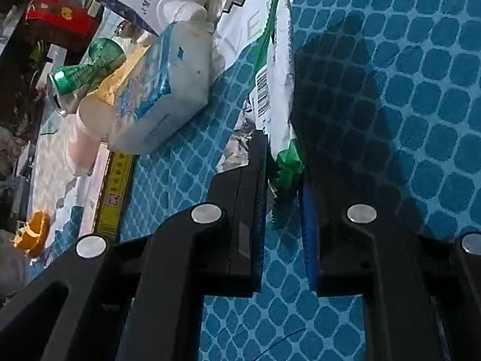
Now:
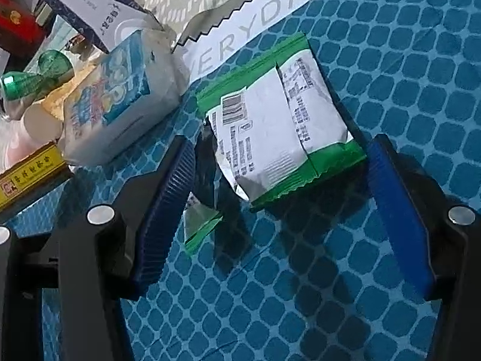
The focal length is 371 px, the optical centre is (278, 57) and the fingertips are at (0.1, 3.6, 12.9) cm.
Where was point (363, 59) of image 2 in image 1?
[422, 0]
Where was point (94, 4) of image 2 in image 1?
out of view
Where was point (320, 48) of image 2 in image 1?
out of view
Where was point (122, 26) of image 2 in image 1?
[163, 2]
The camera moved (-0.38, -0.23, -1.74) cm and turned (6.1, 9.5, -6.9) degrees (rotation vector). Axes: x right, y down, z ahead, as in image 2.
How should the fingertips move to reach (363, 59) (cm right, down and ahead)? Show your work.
Match in image 1: (422, 0)
Lens distortion: too large to triangulate
Depth by eye ≈ 15.8 cm
Right of the camera = (x - centre x) · depth / focal length = (363 - 278) · 15.8 / 371 = 3.6 cm
Down from the camera = (y - centre y) · depth / focal length = (59 - 57) · 15.8 / 371 = 0.1 cm
Offset = (right, down, depth) - fingertips = (3.6, 0.1, 15.8) - (0.1, 3.6, 12.9) = (3.5, -3.5, 2.9) cm
Between the fingers? no
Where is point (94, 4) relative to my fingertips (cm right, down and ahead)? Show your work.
Match in image 1: out of view, so can't triangulate
Depth by eye ≈ 26.8 cm
Right of the camera ≈ -14.7 cm
Down from the camera ≈ -4.2 cm
Offset = (right, down, depth) - fingertips = (-14.7, -4.2, 26.8) - (0.1, 3.6, 12.9) = (-14.8, -7.8, 13.9) cm
Between the fingers? no
